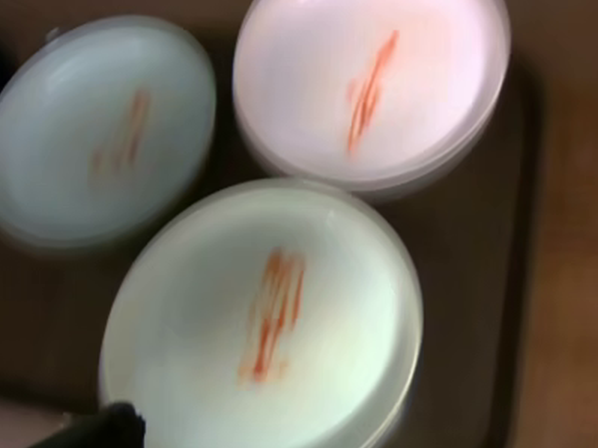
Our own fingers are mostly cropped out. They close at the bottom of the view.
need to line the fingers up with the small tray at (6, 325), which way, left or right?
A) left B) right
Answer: A
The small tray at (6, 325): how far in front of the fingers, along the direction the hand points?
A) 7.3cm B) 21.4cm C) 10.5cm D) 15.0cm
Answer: B
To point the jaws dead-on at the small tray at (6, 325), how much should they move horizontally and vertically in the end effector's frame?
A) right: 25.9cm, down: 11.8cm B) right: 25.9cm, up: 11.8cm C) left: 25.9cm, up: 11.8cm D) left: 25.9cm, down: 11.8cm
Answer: D
